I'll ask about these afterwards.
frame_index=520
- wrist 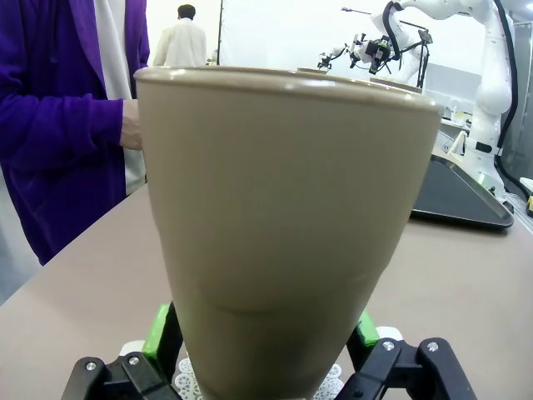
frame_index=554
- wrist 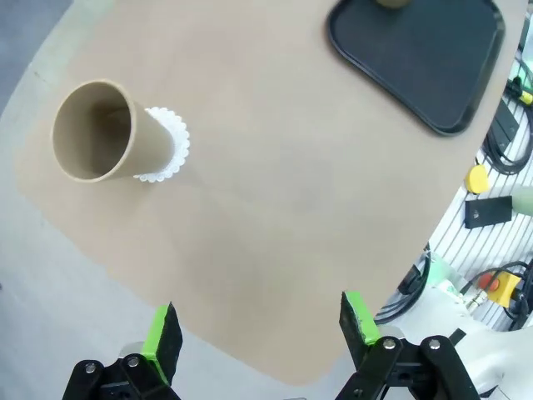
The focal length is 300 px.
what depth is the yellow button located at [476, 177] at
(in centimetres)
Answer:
51.7 centimetres
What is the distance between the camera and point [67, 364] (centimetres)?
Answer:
110.0 centimetres
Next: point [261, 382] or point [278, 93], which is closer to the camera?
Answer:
point [278, 93]
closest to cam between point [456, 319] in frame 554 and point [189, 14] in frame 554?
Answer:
point [189, 14] in frame 554
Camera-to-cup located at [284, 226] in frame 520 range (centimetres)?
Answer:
6.1 centimetres
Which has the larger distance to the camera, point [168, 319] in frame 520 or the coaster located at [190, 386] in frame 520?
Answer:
the coaster located at [190, 386] in frame 520
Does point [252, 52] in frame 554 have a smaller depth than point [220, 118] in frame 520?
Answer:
no
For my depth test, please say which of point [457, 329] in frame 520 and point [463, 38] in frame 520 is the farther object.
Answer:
point [463, 38] in frame 520
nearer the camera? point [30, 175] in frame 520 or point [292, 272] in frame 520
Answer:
point [292, 272] in frame 520
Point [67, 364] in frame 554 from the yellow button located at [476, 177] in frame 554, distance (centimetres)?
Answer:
170.7 centimetres
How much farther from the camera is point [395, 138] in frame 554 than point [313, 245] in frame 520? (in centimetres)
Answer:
31.6 centimetres
